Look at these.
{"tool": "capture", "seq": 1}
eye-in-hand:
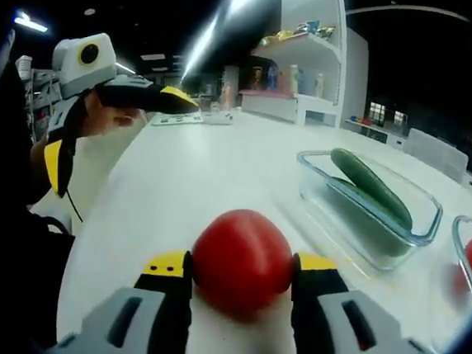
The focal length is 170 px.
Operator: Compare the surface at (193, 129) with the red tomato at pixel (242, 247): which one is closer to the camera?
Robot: the red tomato at pixel (242, 247)
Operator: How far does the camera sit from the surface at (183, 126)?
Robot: about 660 mm
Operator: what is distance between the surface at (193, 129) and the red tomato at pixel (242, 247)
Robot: about 593 mm
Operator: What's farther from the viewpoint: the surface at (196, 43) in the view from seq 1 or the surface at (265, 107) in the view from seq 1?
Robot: the surface at (196, 43) in the view from seq 1
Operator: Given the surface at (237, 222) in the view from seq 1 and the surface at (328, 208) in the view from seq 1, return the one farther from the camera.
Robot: the surface at (328, 208) in the view from seq 1
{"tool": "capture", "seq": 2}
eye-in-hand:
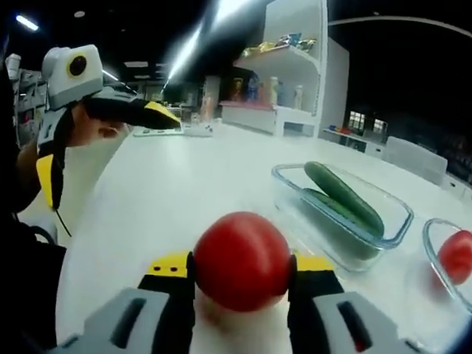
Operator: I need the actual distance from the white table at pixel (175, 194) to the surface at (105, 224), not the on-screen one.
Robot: about 125 mm
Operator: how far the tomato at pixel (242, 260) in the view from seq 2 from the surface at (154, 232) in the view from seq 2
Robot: about 143 mm
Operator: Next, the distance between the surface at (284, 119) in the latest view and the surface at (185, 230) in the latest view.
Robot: about 855 mm
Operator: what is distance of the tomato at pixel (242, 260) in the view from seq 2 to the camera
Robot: about 78 mm
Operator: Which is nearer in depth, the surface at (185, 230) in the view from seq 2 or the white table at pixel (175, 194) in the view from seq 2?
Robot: the surface at (185, 230) in the view from seq 2
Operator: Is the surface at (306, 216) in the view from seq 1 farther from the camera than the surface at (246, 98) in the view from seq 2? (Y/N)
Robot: N
